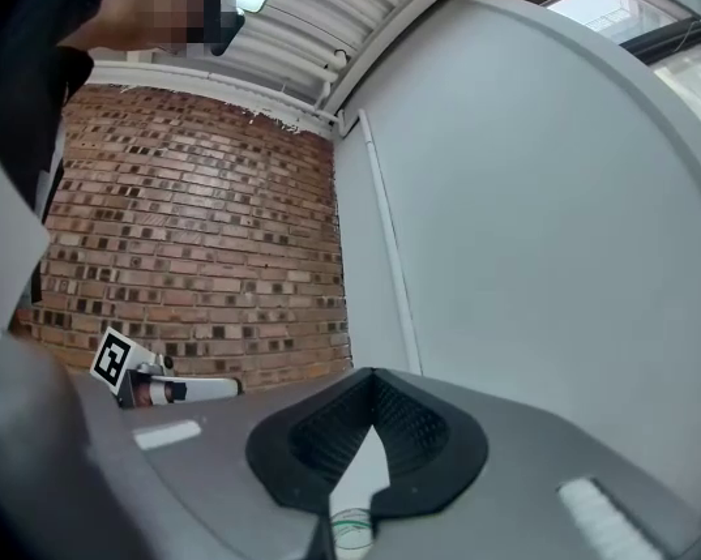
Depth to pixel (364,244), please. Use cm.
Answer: Pixel (364,244) sits about 89.3cm away.
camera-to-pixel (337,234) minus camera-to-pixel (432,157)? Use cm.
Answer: 51.4cm more distance.
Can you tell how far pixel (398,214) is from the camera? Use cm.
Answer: 71.9cm from the camera.
